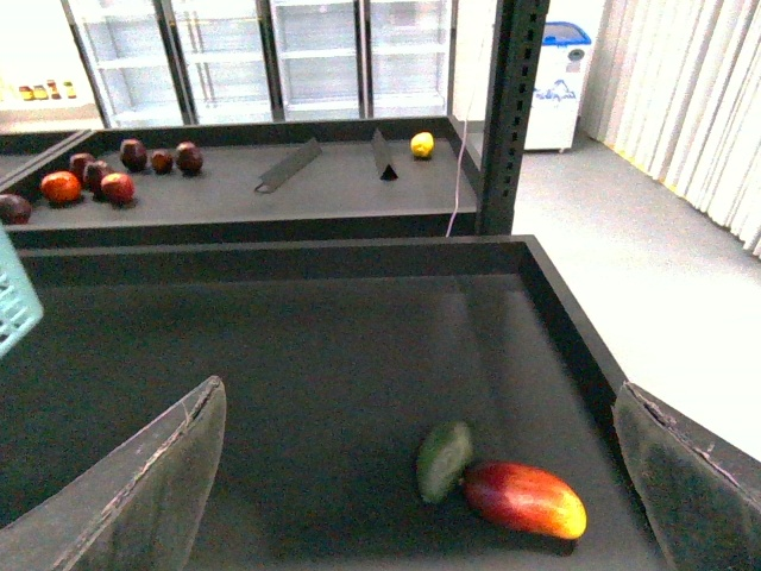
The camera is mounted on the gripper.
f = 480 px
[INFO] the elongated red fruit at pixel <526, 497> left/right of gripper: right
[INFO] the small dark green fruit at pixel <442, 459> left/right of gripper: right
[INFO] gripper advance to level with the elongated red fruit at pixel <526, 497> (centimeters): 22.2
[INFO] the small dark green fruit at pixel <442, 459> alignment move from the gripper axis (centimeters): right by 5.8, down by 33.9
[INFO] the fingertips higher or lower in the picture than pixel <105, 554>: higher
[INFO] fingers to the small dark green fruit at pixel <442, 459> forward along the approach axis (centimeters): 27.1
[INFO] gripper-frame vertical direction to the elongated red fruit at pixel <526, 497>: down
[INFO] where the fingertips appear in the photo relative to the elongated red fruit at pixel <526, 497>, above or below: above
